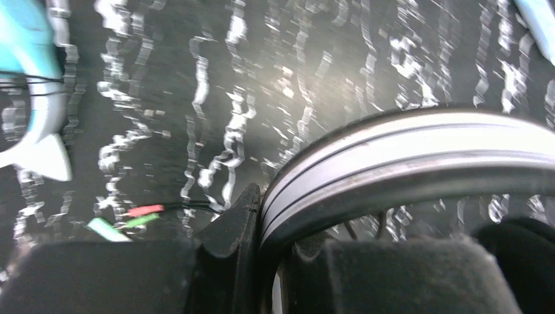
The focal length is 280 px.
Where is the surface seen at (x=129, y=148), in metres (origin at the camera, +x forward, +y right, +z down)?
(0.307, -0.156, -0.013)

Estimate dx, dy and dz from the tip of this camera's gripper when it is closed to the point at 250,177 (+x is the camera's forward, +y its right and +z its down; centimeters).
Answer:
(17.0, -2.2, 0.2)

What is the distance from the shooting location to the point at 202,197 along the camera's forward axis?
32.0 cm

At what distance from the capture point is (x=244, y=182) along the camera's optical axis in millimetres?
320

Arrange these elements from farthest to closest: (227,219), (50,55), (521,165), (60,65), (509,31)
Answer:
(509,31) > (60,65) > (50,55) > (227,219) > (521,165)

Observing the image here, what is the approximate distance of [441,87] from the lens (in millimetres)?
319

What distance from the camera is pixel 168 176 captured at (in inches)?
12.36

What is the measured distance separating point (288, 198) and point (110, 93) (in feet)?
0.948

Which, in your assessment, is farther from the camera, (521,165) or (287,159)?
(287,159)

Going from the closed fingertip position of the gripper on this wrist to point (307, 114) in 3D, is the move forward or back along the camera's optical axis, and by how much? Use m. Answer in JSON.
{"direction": "forward", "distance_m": 0.165}

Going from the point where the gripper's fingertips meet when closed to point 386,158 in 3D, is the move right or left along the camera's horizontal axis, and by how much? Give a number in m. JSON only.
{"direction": "right", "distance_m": 0.030}

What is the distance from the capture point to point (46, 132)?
0.903ft

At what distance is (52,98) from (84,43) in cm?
6.8

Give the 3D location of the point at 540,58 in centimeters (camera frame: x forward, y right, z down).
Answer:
(32.1, 30.7, -11.6)

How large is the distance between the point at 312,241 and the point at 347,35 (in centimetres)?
28.4

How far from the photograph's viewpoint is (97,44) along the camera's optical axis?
290 mm

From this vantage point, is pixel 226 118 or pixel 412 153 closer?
pixel 412 153

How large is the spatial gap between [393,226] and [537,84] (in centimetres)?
23.3

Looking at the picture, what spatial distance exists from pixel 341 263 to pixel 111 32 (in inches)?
13.43

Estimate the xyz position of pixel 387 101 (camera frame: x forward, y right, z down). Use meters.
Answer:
(0.317, 0.129, -0.066)

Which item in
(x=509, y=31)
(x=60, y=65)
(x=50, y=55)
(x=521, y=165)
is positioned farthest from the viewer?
(x=509, y=31)

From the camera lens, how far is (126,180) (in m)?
0.312

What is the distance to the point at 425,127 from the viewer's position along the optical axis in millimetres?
68

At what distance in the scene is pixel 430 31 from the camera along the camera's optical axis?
1.015ft

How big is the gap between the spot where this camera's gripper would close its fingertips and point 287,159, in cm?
17.2

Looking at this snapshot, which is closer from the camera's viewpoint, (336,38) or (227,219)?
(227,219)

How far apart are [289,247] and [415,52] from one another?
0.313 metres
